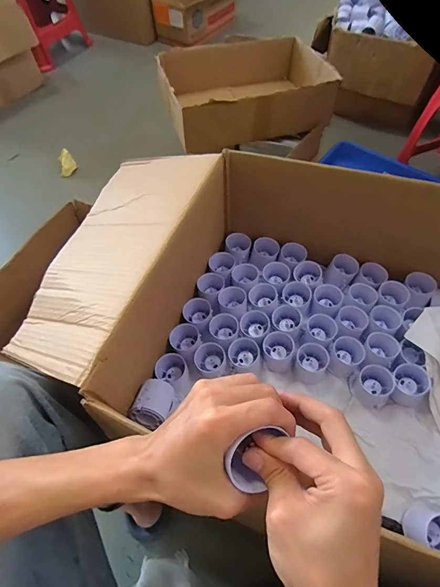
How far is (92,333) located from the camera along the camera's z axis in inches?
16.11

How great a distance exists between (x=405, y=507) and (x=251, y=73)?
1.096 metres

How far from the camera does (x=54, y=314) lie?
0.477m

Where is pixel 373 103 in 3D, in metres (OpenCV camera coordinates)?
(0.605, -0.747, 1.356)

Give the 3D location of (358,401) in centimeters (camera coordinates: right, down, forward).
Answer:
(22.9, 17.9, 56.7)

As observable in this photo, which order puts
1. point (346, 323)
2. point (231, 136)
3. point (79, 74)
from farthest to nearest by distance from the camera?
point (79, 74), point (231, 136), point (346, 323)

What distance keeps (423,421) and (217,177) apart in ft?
1.661

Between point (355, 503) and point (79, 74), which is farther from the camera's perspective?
point (79, 74)

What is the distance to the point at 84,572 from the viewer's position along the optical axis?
338mm

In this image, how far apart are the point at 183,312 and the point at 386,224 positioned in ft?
1.506

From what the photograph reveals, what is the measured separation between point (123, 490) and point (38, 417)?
167 millimetres

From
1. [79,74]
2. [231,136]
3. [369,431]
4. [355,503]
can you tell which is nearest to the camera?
[355,503]

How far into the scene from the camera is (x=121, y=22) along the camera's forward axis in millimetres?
1580

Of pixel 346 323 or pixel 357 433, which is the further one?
pixel 346 323

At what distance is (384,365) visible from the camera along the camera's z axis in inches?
22.27

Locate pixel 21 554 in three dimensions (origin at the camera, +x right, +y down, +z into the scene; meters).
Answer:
(-0.186, 0.245, 0.323)

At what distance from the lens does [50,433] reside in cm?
37.2

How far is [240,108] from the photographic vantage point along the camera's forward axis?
0.786 meters

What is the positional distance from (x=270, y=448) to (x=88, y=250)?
41.2cm

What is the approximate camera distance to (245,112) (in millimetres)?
796

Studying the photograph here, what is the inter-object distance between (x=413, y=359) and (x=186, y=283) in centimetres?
40.6

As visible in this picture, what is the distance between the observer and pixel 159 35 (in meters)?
1.615

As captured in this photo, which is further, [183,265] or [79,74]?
[79,74]
